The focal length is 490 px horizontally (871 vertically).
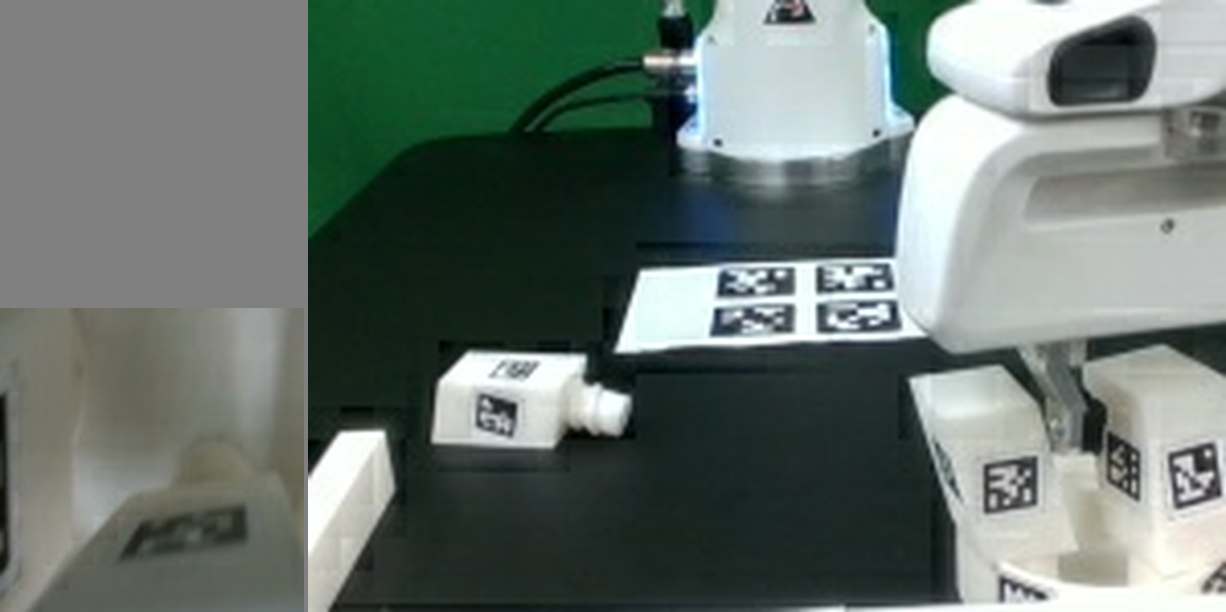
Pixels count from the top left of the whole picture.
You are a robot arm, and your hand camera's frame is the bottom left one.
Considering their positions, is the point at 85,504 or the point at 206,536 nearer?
the point at 206,536

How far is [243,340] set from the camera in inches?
5.13

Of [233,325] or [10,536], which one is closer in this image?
[10,536]

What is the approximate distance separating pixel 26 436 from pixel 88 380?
0.037 m

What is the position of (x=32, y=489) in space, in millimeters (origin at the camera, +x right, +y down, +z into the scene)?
(-25, 3, 106)

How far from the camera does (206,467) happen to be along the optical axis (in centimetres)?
13.4

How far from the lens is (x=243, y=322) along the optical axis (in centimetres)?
12.9

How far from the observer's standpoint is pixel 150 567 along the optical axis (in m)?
0.074

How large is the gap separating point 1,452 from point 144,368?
0.161 feet

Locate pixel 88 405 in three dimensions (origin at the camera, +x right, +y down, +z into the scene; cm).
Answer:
(-1.8, -0.9, 13.9)

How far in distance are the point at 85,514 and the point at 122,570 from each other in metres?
0.070

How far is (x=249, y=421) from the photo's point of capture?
134 millimetres

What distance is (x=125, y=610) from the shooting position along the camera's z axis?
6.3 cm

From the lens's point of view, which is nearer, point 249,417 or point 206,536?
point 206,536

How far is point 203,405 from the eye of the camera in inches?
5.33

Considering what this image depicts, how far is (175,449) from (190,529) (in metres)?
0.053

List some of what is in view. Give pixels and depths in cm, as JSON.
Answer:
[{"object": "seat disc", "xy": [172, 359], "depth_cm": 13.4}]

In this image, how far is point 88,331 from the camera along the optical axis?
0.446 ft
